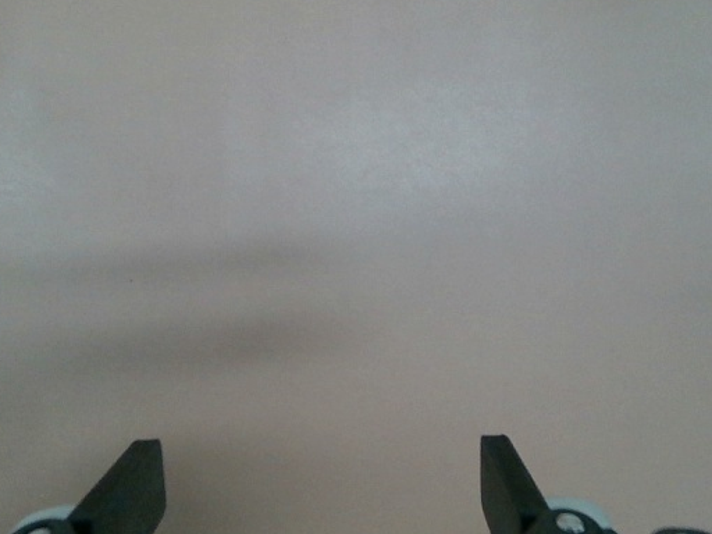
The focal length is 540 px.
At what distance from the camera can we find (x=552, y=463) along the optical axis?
651 mm

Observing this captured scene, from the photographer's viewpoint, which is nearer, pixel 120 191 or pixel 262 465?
pixel 120 191

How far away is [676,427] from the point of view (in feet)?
2.135

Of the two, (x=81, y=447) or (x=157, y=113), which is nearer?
(x=157, y=113)

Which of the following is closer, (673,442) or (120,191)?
(120,191)

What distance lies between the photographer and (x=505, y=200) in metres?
0.605

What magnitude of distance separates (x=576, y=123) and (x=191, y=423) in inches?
21.93

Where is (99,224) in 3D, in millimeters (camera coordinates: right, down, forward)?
(-283, -47, 592)

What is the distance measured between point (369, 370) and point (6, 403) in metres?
0.415

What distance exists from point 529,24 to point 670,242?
0.984 feet

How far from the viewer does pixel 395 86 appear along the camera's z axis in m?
0.583

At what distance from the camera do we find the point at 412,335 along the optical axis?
0.623m

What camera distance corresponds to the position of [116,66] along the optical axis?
0.569 meters

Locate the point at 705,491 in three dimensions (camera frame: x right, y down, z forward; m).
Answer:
(0.432, 0.277, 0.664)

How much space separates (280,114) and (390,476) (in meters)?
0.437

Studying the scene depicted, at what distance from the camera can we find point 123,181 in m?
0.587

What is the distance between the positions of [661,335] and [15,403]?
0.753m

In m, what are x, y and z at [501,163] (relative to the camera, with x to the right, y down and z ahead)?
(0.163, -0.117, 0.599)

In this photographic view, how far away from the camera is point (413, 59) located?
22.82 inches

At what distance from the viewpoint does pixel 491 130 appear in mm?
593

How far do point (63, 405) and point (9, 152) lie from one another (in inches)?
11.35
